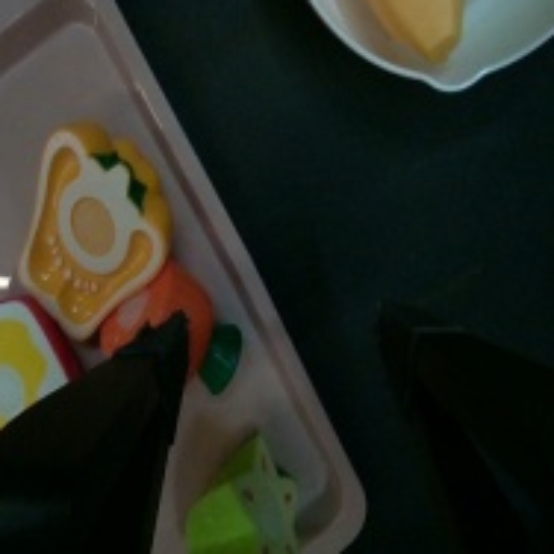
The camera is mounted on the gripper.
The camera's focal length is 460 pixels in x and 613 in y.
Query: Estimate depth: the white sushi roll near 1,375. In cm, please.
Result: 16.8 centimetres
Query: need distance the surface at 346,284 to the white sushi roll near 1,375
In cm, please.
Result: 13.4 centimetres
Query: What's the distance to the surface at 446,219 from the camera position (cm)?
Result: 18.4 centimetres
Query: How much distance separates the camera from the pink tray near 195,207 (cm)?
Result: 17.6 centimetres
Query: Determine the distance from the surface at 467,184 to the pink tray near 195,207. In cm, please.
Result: 10.5 centimetres
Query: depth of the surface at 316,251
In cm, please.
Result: 18.5 centimetres
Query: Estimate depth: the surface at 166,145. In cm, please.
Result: 16.6 centimetres
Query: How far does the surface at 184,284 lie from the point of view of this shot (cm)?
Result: 16.5 centimetres
